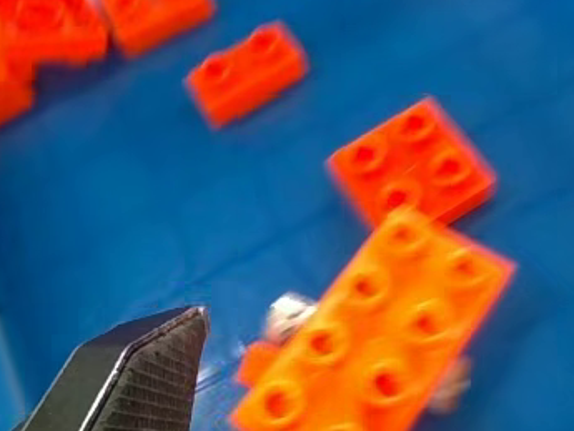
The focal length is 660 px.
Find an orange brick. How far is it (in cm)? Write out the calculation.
Location: (375, 355)
Opposite edges: (317, 311), (433, 388)
Size in the image = √((433 - 317)² + (388 - 311)²) = 139 px
Actual size ≈ 3.1 cm
Depth = focal length · actual size / size in the image = 660 · 3.1 / 139 = 14.7 cm
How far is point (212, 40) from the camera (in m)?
0.21
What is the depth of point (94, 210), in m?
0.20
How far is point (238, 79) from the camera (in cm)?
20.1
